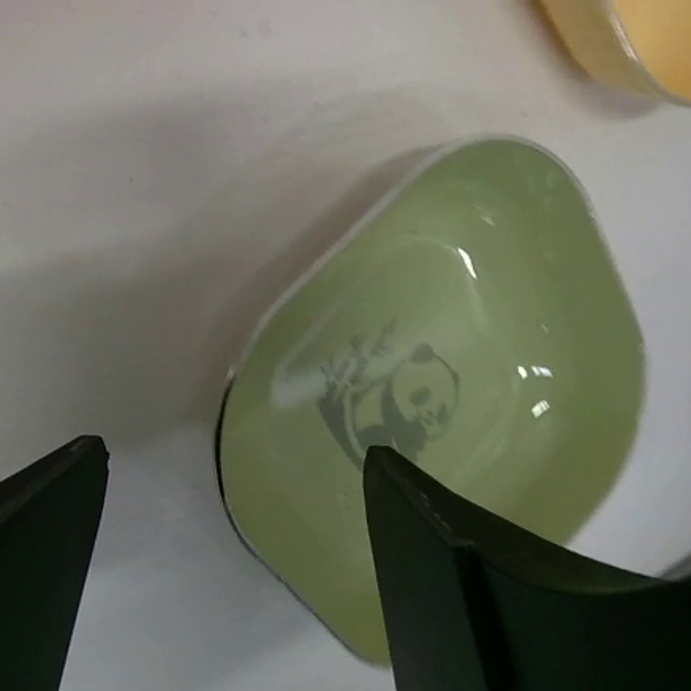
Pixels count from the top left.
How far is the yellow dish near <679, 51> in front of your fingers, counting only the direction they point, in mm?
Around 150 mm

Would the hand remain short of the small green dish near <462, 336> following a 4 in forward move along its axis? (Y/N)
N

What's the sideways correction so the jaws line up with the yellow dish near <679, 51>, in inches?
Right 6.1 in

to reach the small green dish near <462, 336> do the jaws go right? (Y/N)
Y

